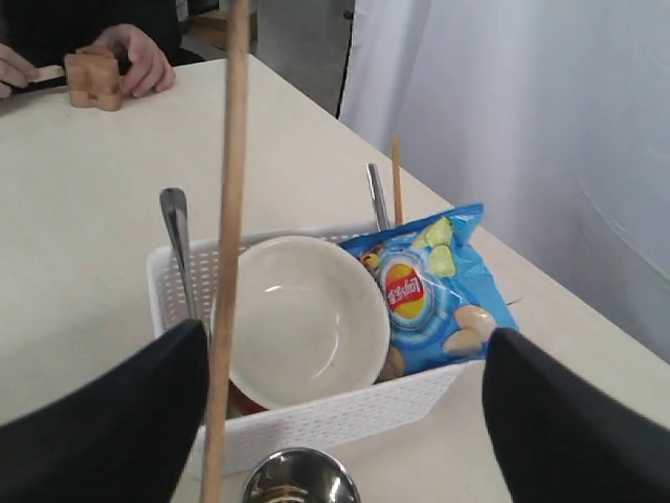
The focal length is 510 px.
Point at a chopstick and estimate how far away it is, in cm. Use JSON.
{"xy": [396, 177], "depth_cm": 59.1}
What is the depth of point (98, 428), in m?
0.071
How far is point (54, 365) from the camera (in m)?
0.397
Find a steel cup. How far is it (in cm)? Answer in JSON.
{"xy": [300, 482], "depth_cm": 32.0}
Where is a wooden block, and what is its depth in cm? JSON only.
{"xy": [99, 79], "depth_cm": 62.8}
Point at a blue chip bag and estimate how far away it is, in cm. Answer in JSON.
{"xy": [429, 293], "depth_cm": 35.1}
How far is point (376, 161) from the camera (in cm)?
67.0
